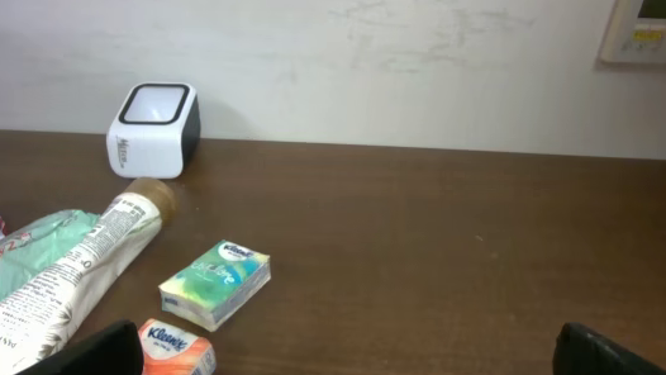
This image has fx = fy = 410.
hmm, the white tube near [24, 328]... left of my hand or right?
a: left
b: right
a
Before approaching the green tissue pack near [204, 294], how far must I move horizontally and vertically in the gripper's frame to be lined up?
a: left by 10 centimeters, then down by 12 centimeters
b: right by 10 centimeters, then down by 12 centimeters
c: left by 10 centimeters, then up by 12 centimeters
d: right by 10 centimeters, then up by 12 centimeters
a
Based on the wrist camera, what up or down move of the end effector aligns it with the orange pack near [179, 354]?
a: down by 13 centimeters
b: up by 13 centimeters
a
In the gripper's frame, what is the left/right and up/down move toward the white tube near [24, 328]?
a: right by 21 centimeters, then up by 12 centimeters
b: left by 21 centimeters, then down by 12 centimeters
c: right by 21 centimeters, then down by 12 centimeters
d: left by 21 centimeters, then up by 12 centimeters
b
